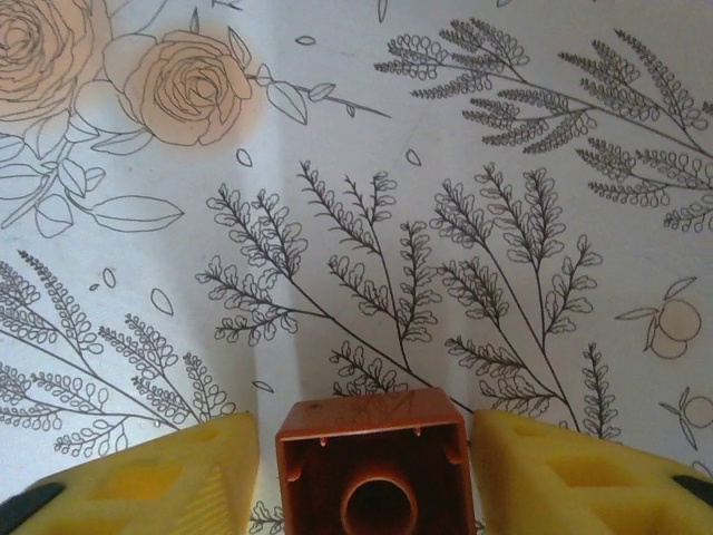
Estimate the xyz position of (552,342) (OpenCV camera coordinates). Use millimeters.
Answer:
(42, 17, 95)

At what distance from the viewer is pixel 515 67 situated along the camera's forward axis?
97 millimetres

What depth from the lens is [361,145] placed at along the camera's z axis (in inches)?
3.81

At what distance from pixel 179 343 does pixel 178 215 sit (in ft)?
0.09

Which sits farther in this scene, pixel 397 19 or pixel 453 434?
pixel 397 19

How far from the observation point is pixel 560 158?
9.6 cm

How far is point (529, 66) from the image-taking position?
0.317ft

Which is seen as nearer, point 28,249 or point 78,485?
point 78,485

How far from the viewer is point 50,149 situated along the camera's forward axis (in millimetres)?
98

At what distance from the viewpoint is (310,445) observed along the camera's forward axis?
0.262 feet

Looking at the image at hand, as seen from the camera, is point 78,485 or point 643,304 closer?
point 78,485

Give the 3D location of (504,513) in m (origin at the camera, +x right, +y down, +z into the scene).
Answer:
(0.025, 0.042, 0.074)

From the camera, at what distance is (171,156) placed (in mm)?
97

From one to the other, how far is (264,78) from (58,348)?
7.6cm

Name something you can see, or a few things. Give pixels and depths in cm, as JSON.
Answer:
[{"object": "brick", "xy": [368, 415], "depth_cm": 7.9}]

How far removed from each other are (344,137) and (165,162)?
41mm

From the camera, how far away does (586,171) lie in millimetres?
96
